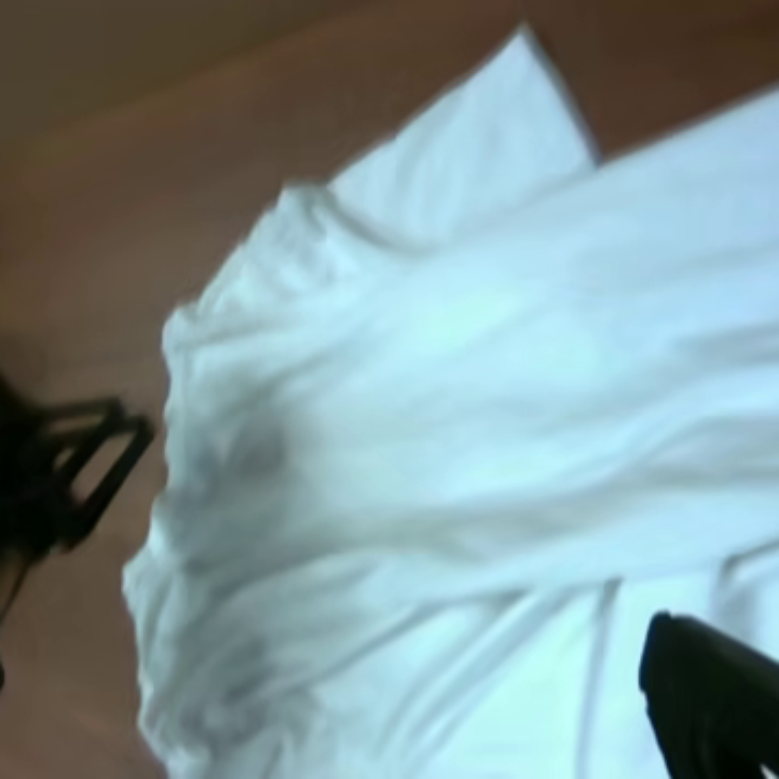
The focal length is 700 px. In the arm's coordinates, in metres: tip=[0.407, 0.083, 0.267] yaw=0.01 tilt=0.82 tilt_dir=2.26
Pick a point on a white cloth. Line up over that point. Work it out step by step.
White cloth: at (583, 397)
Spot straight below the gripper: (661, 554)
Error right in the image ≈ -0.031 m
Error up in the image ≈ 0.076 m
Image right, in the arm's axes = (cos(yaw), sin(yaw)) = (cos(0.01), sin(0.01)) = (1.000, 0.010)
Image up, in the arm's axes = (-sin(yaw), cos(yaw)) = (-0.010, 1.000)
Move = error right * image right + error up * image up = -0.031 * (1.000, 0.010) + 0.076 * (-0.010, 1.000) = (-0.032, 0.076) m
Goal = tip + move = (0.407, 0.083) + (-0.032, 0.076) = (0.375, 0.159) m
Length of the move = sqrt((-0.032)^2 + 0.076^2) = 0.082 m
Already lined up (within 0.02 m)? 0.082 >= 0.02, so no
